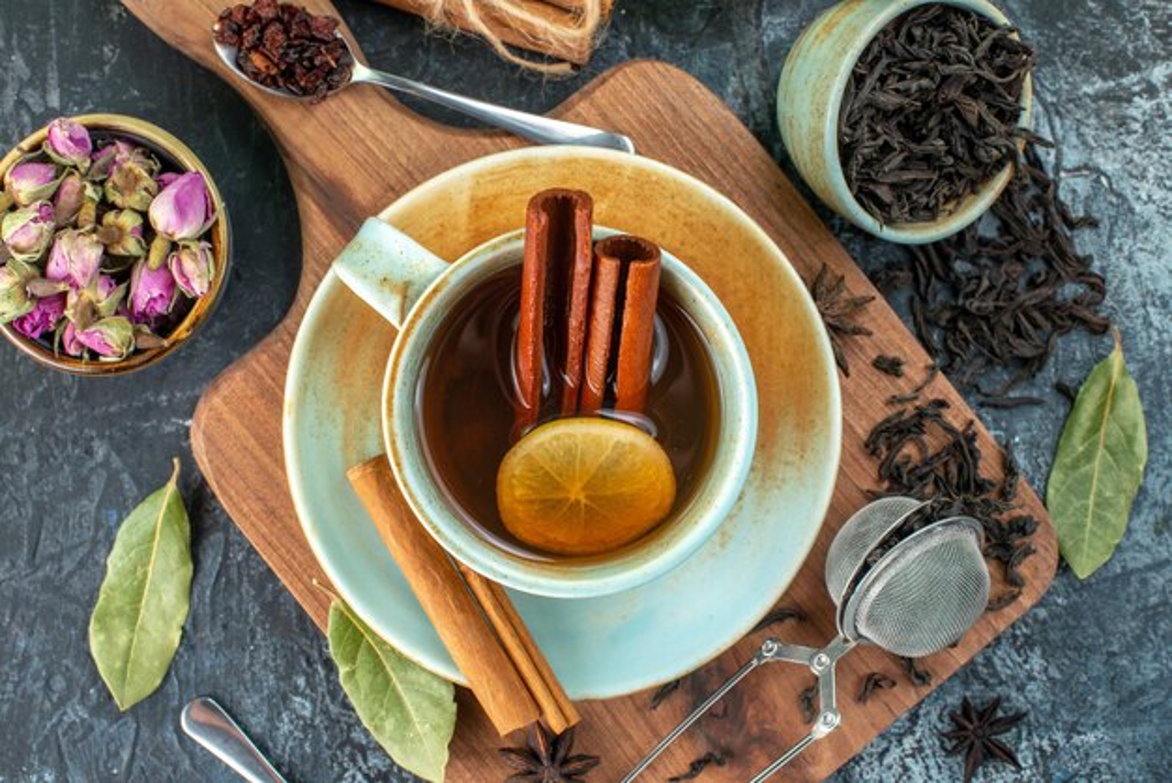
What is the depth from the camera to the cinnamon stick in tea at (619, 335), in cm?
49.5
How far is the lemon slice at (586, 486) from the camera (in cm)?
50.1
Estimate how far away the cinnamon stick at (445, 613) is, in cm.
52.7
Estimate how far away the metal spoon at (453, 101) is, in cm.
56.9
